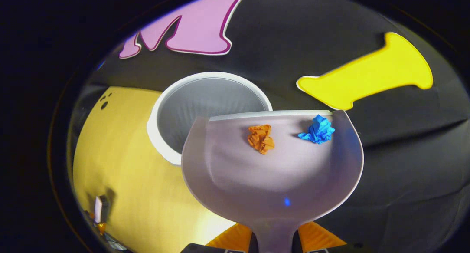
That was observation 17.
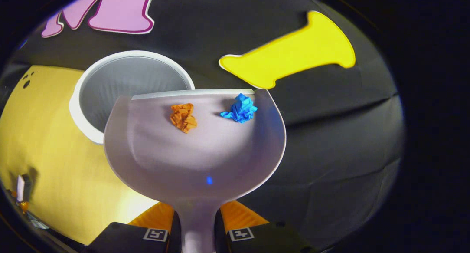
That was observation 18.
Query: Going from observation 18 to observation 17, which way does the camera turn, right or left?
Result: left
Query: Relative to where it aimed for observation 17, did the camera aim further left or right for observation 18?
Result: right
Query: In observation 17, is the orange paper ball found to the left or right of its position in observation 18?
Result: right
